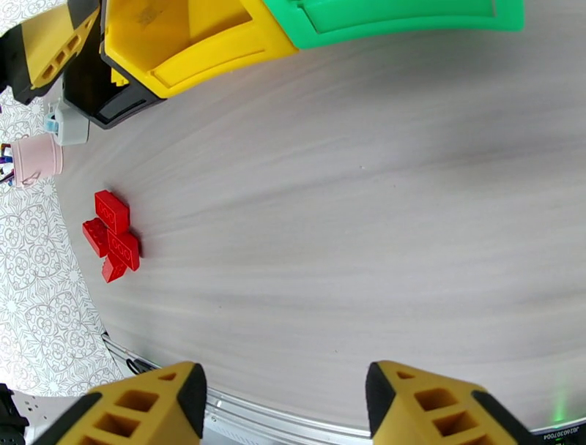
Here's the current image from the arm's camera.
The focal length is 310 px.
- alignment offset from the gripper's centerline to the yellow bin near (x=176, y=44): Left by 9.2 centimetres, up by 12.1 centimetres.
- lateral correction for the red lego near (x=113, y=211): Left.
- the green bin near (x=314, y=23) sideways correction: Right by 0.9 centimetres.
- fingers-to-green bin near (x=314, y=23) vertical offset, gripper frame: Up by 11.4 centimetres.
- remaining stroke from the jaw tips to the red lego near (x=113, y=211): 23.6 centimetres.
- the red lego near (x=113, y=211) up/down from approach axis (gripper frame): Down by 4.7 centimetres.
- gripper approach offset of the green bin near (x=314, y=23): 9.6 centimetres.
